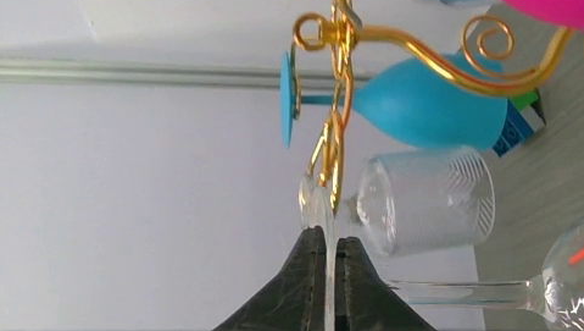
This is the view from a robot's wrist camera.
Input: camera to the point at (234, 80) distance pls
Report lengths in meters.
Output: 0.946
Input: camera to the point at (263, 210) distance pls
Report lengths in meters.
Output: 0.891
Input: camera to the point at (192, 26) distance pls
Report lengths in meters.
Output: 0.834
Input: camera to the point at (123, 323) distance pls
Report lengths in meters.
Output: 0.803
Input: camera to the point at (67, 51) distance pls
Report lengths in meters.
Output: 0.890
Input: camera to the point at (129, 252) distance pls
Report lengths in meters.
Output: 0.841
